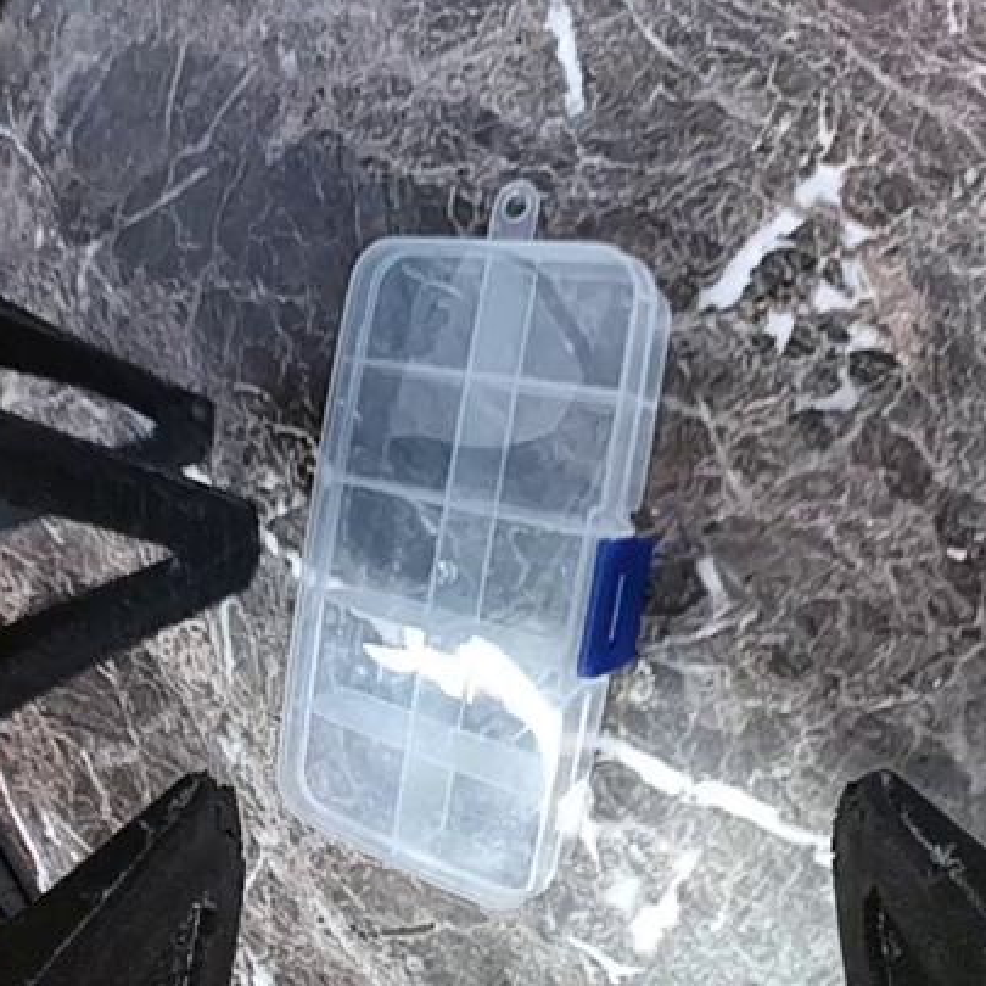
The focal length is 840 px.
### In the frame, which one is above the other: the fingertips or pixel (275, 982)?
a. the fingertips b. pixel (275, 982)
a

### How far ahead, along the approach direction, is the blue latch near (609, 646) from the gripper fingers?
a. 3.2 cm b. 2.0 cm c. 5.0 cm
c

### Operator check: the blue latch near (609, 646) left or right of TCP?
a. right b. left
a

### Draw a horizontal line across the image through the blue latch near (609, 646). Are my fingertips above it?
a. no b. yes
a

